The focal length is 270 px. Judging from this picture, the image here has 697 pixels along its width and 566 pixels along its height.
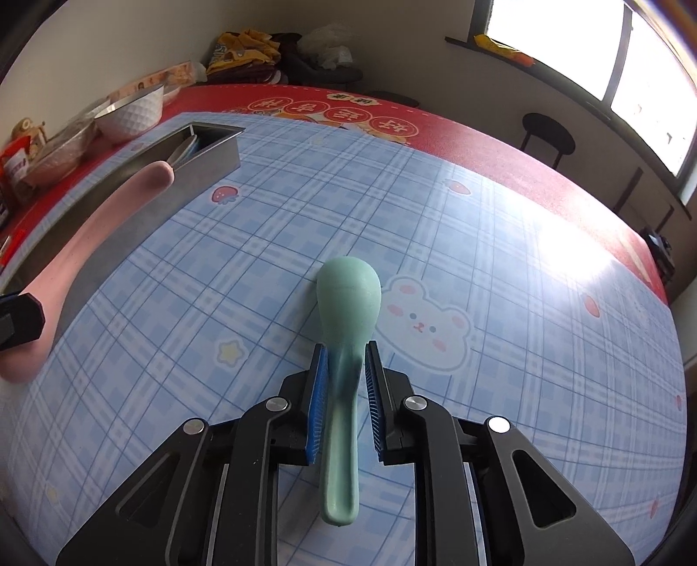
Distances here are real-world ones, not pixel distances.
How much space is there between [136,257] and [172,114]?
1.346ft

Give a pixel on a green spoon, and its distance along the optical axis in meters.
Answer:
(349, 301), 0.131 meters

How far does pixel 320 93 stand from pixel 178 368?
506 mm

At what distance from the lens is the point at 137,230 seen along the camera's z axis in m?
0.160

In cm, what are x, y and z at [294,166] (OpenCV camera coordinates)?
(-4.7, -11.8, 23.7)

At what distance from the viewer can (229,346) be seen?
132 mm

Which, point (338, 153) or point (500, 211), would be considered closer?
point (500, 211)

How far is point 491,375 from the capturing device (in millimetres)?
133

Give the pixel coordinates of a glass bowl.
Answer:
(61,148)

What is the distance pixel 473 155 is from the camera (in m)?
0.304

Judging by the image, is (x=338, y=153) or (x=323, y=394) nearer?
(x=323, y=394)

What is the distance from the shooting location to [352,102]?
38.3 centimetres

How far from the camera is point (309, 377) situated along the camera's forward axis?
0.094 m

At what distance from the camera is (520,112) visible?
2.406 ft

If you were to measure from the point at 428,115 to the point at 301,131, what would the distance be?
255 millimetres

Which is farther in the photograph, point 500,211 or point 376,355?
point 500,211

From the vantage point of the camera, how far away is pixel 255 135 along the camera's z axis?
28.1 centimetres

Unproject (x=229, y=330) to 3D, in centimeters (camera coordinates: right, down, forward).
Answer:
(-6.3, 2.3, 13.8)

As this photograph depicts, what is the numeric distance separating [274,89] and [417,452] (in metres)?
0.614
